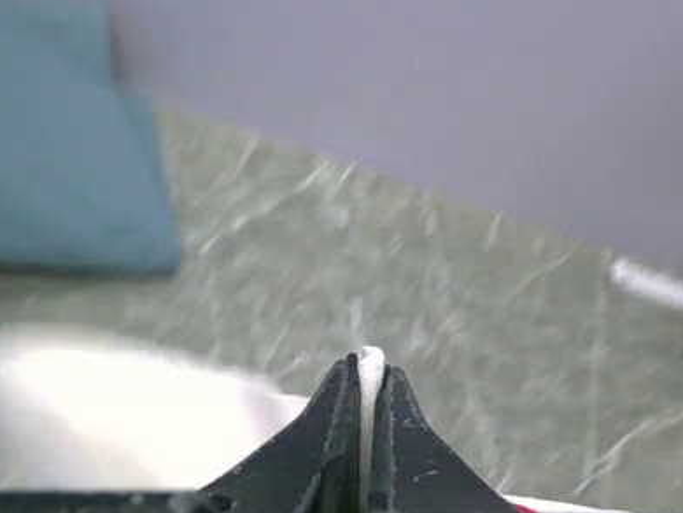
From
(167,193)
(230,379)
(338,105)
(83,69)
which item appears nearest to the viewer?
(230,379)

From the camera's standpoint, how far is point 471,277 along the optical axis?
2.289 feet

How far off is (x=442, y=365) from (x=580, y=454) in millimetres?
156

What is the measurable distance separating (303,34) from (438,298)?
0.895 feet

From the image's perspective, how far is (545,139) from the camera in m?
0.688

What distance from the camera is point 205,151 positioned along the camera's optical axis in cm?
67.2

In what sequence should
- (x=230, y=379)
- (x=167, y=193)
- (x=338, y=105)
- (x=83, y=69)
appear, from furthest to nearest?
(x=338, y=105)
(x=167, y=193)
(x=83, y=69)
(x=230, y=379)

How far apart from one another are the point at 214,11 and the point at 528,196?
1.225ft

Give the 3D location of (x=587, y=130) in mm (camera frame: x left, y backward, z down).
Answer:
(-247, -676, -126)

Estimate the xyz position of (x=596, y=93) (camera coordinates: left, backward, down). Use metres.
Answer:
(-0.242, -0.641, -0.154)

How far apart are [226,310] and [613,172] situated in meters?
0.429

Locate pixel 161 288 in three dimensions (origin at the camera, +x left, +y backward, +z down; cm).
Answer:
(14.5, -57.1, 2.7)

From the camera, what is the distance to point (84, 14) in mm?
600

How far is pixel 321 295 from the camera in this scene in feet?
2.035

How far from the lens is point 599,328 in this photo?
72.0 centimetres

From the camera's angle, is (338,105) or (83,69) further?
(338,105)

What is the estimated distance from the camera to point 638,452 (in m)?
0.639

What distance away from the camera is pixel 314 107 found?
683mm

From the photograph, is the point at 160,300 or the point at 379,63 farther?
the point at 379,63

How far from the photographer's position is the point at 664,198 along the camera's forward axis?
2.412 ft

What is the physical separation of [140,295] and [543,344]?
38.7 cm

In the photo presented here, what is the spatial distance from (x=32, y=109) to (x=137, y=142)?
3.59 inches

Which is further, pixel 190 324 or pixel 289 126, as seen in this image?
pixel 289 126
